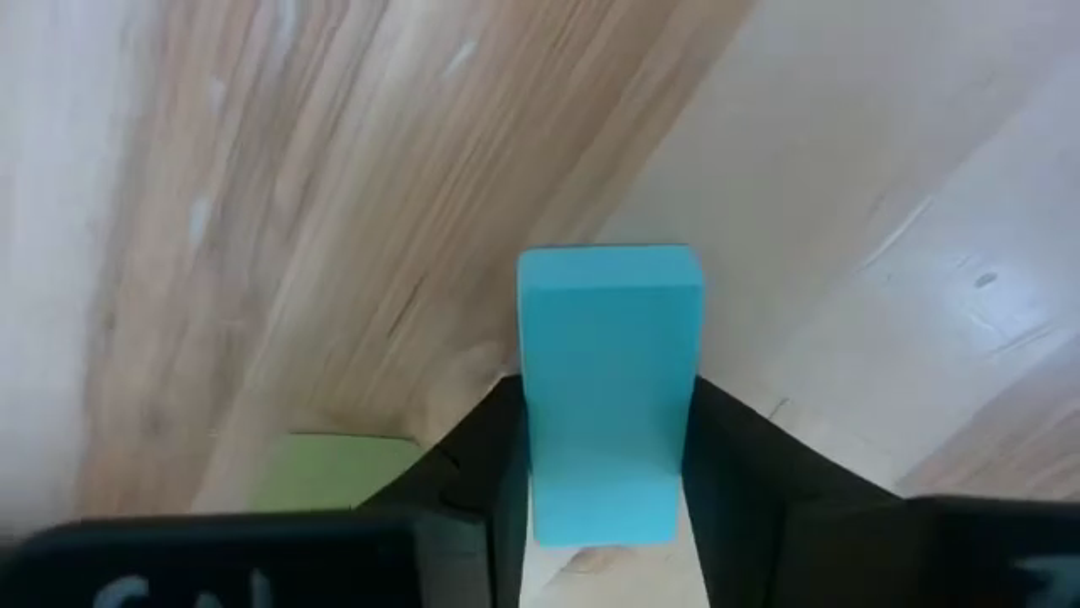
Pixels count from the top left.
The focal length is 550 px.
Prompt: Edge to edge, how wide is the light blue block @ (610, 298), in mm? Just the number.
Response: 27

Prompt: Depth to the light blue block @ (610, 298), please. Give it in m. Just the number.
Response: 0.08

